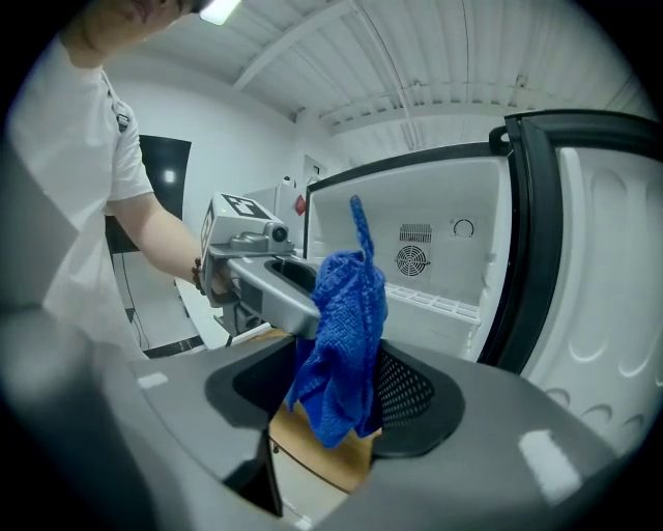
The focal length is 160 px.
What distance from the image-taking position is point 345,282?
0.08m

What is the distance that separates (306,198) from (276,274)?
0.32 m

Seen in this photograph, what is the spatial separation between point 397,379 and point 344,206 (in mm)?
418

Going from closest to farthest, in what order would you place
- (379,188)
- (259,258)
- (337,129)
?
(259,258), (379,188), (337,129)

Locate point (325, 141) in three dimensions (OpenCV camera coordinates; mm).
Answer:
(-126, -1871, 2089)

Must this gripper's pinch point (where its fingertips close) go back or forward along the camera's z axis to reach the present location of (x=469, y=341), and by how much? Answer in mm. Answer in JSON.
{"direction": "forward", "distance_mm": 68}

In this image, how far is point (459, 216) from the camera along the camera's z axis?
300 millimetres

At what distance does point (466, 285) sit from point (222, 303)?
1.466ft

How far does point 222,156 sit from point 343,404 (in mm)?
1932

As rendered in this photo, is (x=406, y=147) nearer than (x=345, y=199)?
No

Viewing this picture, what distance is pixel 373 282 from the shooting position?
3.05 inches

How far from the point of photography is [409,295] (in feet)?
0.80

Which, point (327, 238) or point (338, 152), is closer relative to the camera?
point (327, 238)

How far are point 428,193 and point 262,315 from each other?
0.33 m

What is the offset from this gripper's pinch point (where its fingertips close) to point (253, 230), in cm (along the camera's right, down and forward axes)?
(-7.9, -8.6, 4.9)

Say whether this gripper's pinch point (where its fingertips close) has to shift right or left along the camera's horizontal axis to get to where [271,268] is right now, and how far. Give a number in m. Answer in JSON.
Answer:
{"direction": "left", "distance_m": 0.047}

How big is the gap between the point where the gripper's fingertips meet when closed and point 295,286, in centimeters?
4.1

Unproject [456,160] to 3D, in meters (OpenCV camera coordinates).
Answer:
(0.151, -0.125, 0.144)

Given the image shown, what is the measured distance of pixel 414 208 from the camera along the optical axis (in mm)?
374

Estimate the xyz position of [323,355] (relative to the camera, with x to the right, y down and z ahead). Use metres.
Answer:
(-0.005, 0.046, 0.070)

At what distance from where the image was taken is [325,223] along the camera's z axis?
0.41 meters

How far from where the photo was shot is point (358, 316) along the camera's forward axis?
2.89 inches

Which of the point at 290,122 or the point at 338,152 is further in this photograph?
the point at 338,152

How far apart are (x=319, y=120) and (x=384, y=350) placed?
286.5cm

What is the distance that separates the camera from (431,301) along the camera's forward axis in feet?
0.71

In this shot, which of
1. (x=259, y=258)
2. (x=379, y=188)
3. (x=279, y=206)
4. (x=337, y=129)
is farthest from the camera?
(x=337, y=129)

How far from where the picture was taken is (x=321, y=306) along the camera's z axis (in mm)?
78
